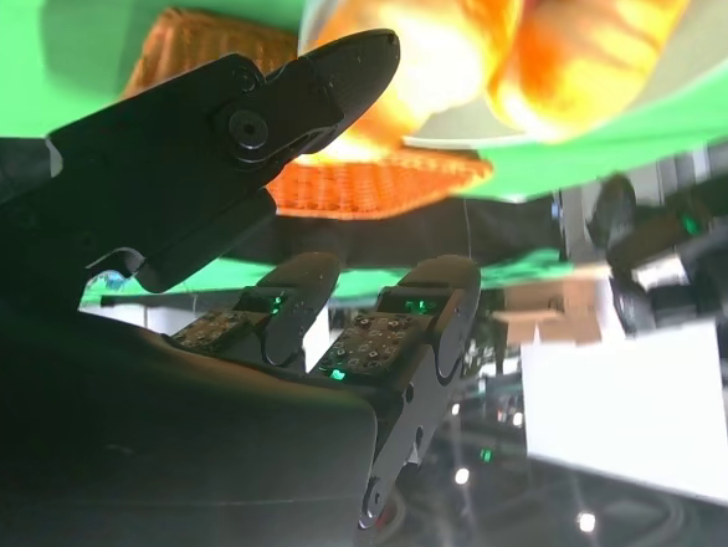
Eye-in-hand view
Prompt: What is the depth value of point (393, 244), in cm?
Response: 105.2

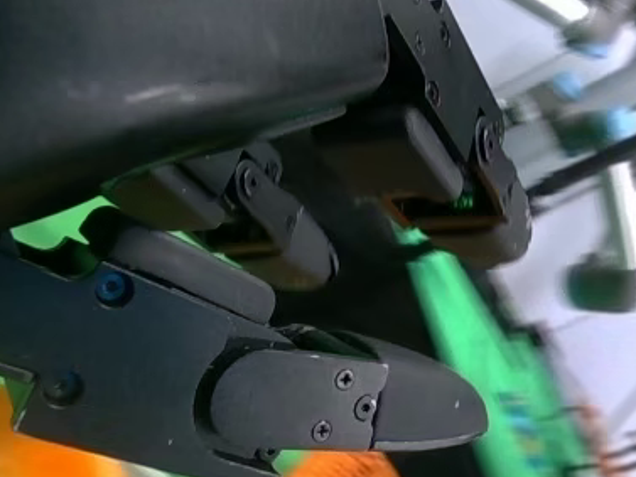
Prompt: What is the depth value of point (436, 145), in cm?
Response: 12.0

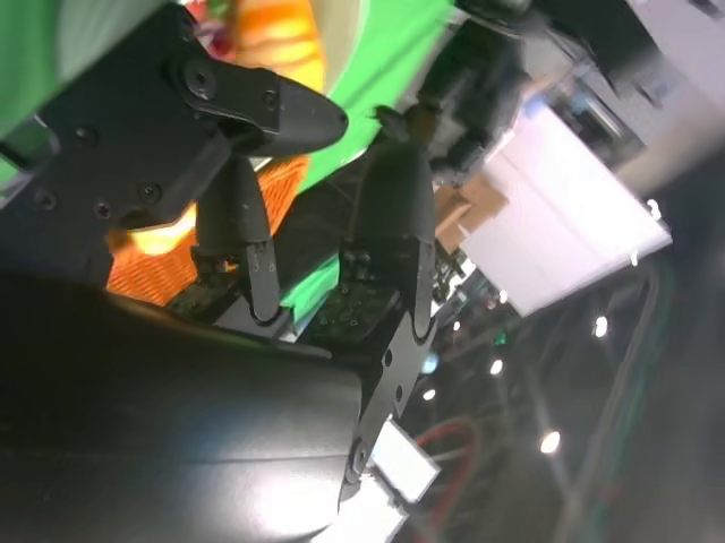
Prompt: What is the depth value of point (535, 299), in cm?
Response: 288.2

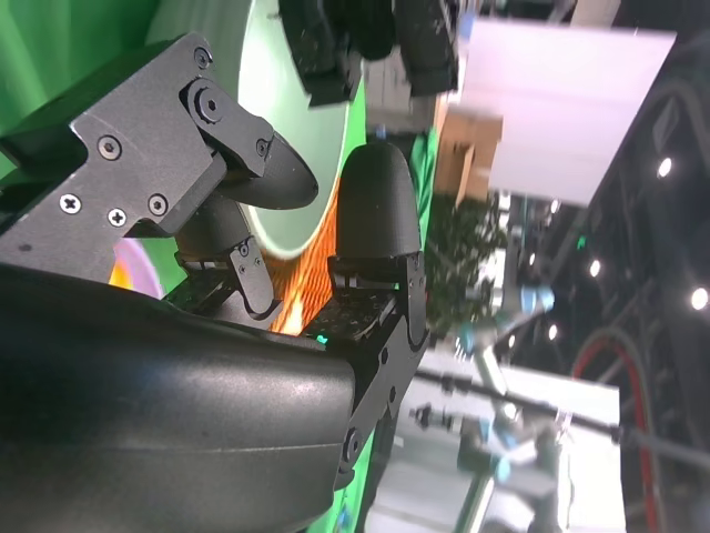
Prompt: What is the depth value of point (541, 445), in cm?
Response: 161.8

